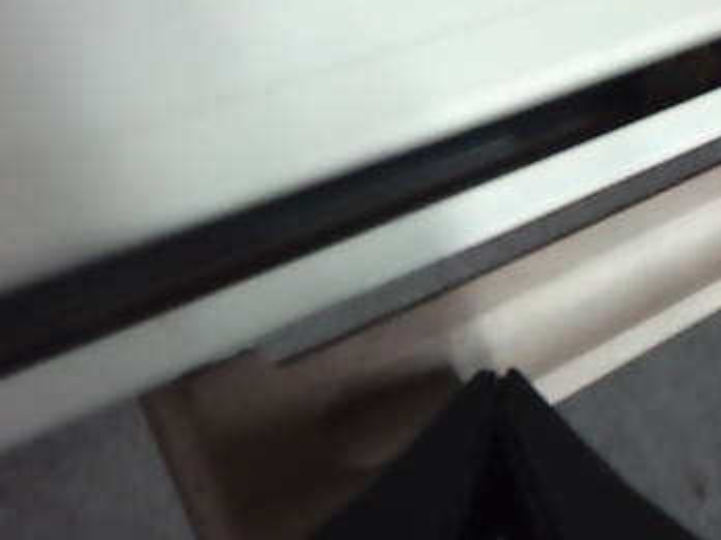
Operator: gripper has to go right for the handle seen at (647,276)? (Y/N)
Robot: Y
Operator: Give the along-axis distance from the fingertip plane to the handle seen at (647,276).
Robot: 1.7 cm
